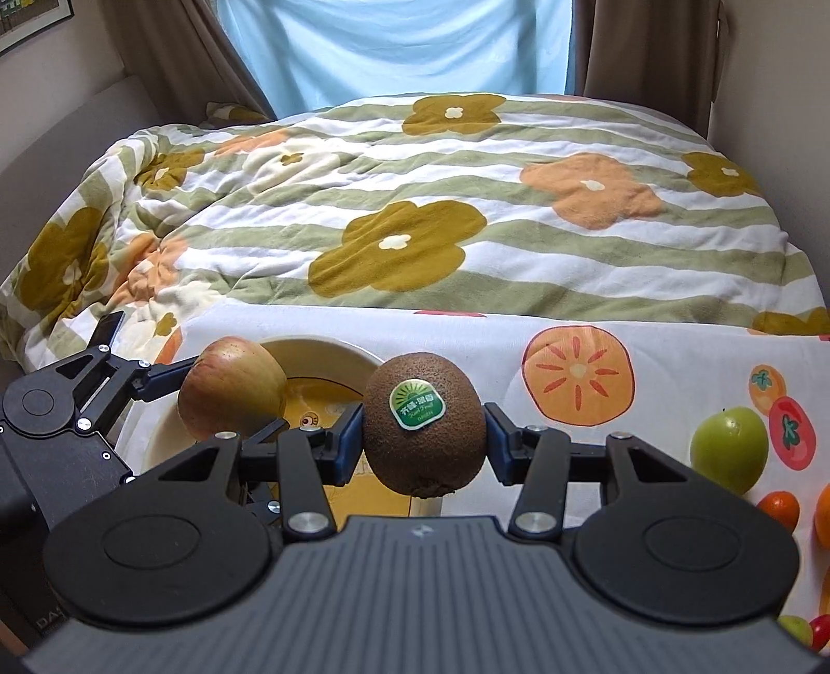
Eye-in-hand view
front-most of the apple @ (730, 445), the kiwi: The kiwi.
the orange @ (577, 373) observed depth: 24.7 cm.
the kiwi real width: 4.0 cm.
